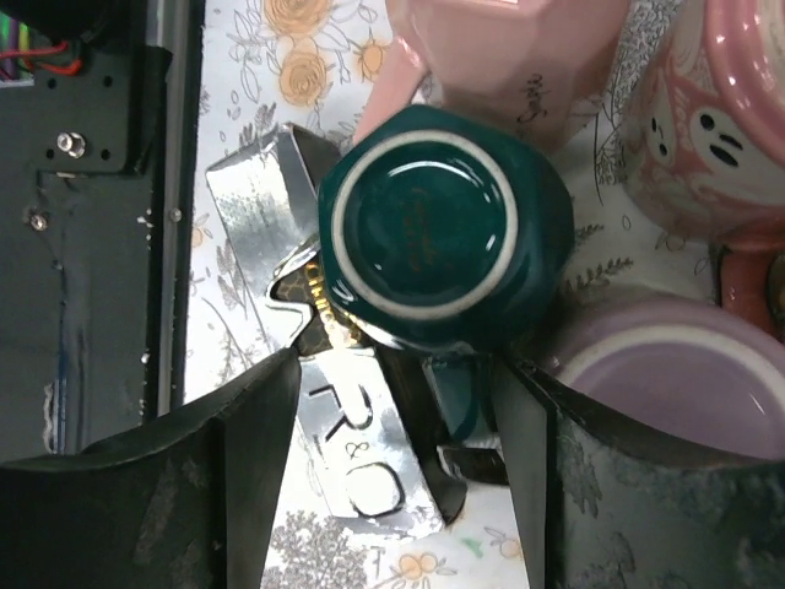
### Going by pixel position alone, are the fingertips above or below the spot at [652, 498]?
Above

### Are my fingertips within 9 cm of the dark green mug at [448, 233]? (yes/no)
Yes

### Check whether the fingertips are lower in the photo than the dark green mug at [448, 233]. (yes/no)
Yes

